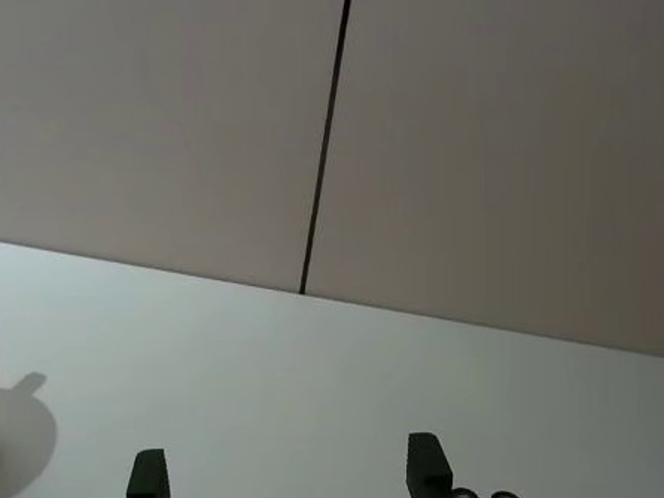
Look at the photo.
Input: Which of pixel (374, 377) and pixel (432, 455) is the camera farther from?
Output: Pixel (374, 377).
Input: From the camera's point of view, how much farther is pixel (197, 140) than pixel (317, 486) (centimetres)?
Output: 8.1 centimeters.
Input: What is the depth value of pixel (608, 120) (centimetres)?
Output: 39.8 centimeters.
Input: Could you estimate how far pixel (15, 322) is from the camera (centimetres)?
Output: 41.0 centimeters.
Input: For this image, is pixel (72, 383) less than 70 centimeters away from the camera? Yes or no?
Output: Yes.
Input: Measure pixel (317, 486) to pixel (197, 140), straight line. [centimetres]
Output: 25.2 centimeters.
